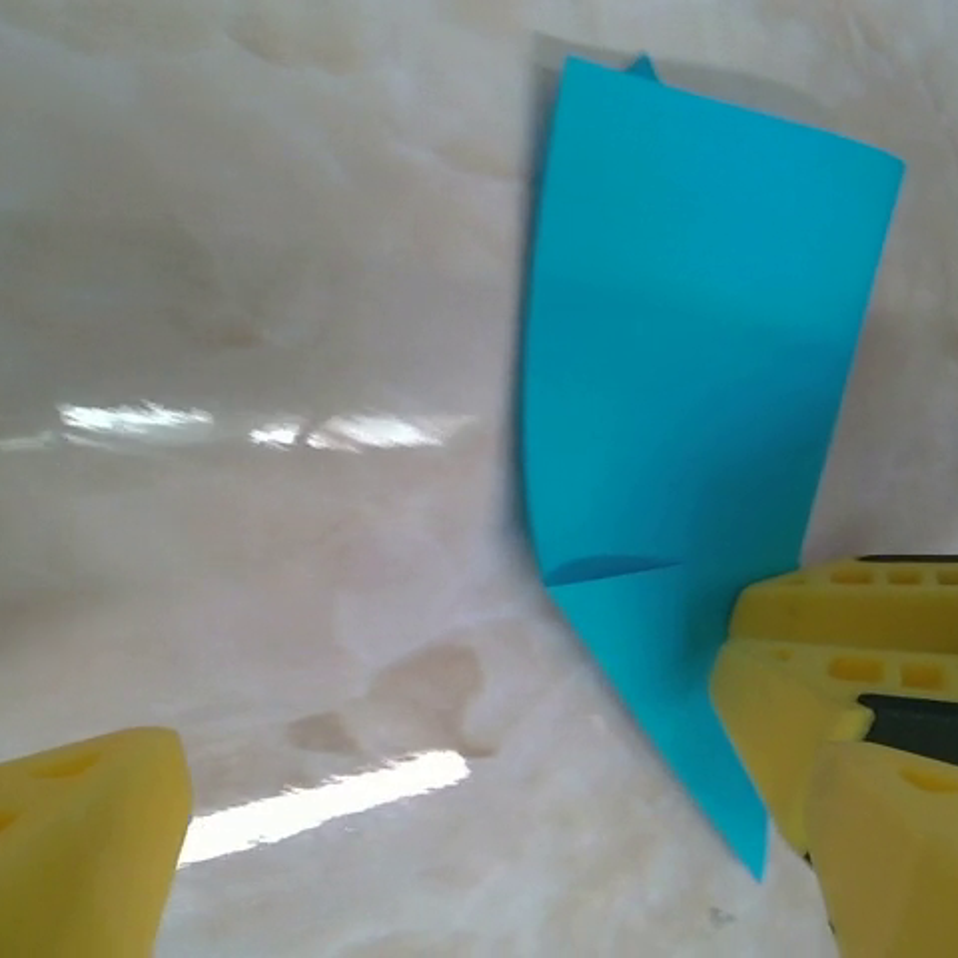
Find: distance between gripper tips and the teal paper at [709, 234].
13 centimetres.
